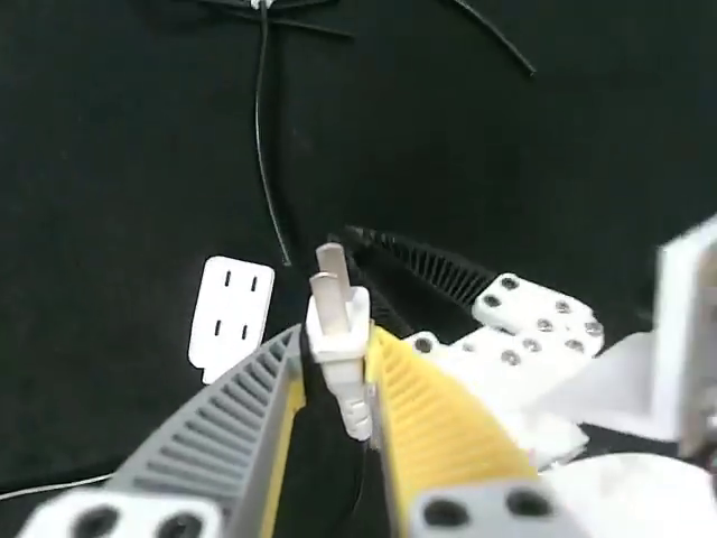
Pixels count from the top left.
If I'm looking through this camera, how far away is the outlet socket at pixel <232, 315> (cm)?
I'd say 24.4 centimeters.

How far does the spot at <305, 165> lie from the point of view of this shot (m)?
Roughly 0.262 meters.

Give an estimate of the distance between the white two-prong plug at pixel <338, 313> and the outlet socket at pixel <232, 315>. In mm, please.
Estimated: 137 millimeters.

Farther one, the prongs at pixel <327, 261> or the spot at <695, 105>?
My answer is the spot at <695, 105>.

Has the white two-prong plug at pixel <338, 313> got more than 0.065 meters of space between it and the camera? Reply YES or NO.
YES

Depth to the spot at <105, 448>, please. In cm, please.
The spot at <105, 448> sits about 22.6 centimeters away.

